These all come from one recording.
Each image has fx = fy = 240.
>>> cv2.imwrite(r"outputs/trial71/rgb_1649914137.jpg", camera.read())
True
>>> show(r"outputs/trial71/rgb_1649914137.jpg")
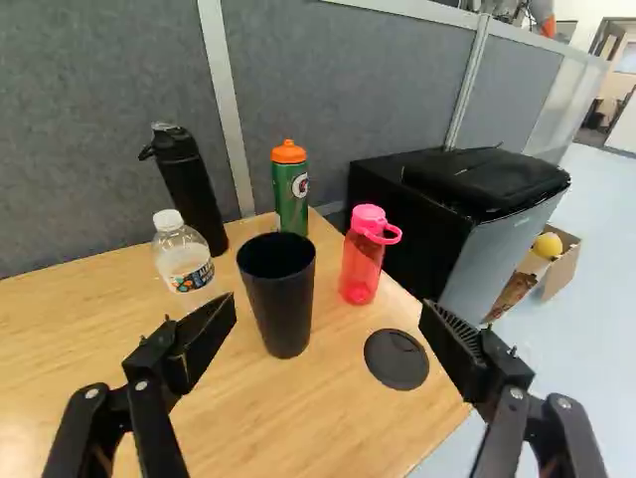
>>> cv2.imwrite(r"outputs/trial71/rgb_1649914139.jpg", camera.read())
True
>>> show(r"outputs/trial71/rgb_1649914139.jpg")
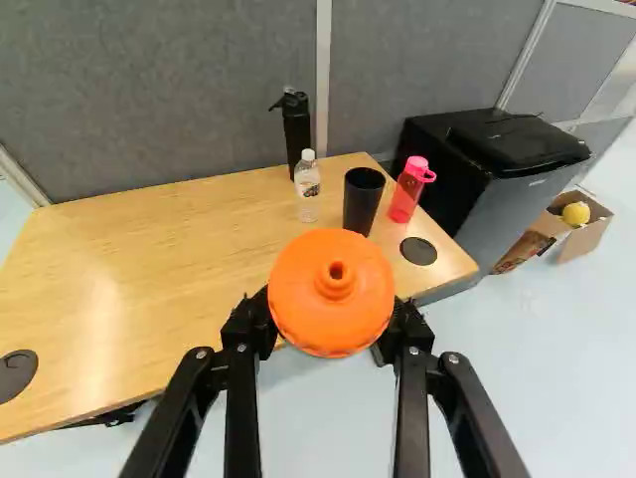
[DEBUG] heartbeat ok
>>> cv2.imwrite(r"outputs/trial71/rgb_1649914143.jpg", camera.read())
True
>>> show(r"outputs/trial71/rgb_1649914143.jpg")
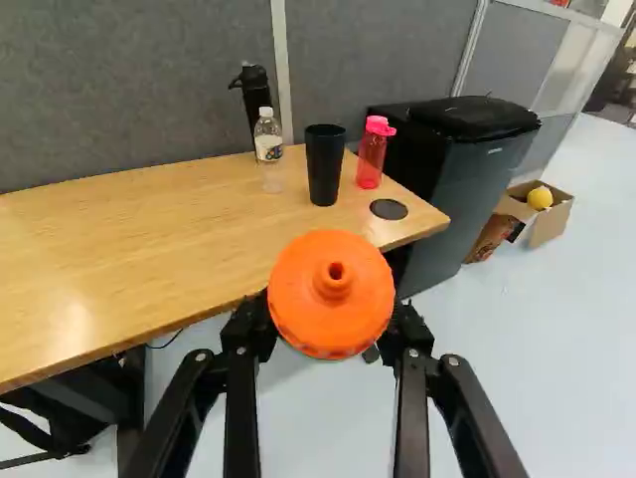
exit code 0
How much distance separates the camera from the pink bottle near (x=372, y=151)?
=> 57.5 centimeters.
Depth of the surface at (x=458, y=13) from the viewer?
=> 87.6 centimeters.
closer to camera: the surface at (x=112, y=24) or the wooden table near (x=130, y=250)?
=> The wooden table near (x=130, y=250).
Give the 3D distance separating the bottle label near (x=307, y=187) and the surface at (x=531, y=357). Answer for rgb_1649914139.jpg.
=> 131.3 centimeters.
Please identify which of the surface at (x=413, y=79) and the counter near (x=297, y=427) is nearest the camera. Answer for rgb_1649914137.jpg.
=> The counter near (x=297, y=427).
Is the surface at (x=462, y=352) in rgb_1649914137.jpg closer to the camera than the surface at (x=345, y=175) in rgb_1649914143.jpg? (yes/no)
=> Yes.
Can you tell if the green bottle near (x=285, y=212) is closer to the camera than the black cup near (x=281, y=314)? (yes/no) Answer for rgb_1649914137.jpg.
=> No.
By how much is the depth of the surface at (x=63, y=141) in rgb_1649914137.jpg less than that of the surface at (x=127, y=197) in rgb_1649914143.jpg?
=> 17.8 centimeters.
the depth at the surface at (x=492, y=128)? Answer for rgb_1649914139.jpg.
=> 72.8 centimeters.
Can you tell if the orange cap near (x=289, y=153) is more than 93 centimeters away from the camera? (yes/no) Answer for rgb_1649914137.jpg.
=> No.
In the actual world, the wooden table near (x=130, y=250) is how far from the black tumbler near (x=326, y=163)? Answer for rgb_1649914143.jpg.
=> 42.3 centimeters.
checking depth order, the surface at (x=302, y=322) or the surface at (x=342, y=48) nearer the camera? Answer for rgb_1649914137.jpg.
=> The surface at (x=302, y=322).
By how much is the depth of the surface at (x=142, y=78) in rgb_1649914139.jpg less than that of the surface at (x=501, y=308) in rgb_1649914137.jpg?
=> 56.3 centimeters.
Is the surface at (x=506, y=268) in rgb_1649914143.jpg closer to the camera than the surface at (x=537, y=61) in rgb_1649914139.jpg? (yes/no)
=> No.
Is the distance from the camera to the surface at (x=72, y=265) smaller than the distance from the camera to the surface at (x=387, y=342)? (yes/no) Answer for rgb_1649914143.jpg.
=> No.
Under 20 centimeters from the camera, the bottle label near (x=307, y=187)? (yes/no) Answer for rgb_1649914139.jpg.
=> No.
